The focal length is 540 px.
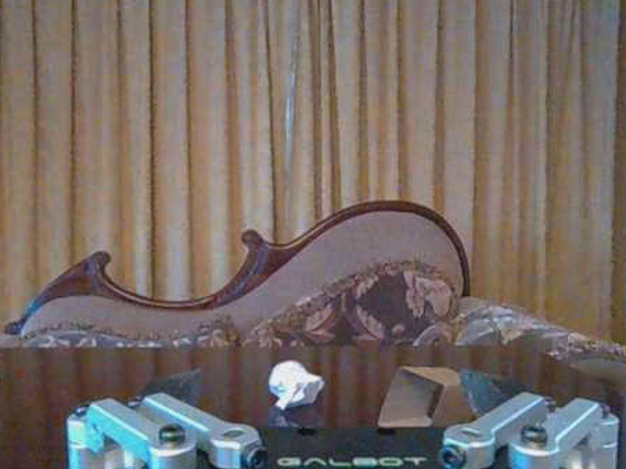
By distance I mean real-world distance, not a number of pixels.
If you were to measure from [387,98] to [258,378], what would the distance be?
2.092 metres

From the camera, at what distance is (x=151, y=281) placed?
8.124 feet

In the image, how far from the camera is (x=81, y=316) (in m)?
1.843

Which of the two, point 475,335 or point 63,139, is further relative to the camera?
point 63,139

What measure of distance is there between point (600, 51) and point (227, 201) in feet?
6.203

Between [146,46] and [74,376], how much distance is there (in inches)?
83.78

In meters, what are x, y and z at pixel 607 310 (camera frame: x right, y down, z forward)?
(1.418, 0.368, 2.597)

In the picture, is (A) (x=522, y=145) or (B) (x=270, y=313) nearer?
(B) (x=270, y=313)

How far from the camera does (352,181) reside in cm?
254.6

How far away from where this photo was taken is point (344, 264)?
191.4 cm

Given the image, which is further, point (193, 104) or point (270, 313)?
point (193, 104)

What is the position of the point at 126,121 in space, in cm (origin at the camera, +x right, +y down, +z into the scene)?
(-84.3, -51.4, 246.0)

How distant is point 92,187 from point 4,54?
0.707m

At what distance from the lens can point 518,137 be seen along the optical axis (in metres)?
2.575

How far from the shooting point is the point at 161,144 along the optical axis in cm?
247.0

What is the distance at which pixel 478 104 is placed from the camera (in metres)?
2.558

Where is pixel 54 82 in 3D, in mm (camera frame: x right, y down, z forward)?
(-1165, -688, 2446)

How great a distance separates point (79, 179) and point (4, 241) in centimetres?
45.0

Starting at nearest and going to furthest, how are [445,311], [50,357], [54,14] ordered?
[50,357] < [445,311] < [54,14]

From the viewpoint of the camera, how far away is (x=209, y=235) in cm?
249.8

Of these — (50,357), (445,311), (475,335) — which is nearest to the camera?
(50,357)

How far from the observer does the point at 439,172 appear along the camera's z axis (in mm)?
2568

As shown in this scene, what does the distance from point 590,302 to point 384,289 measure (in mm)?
1414
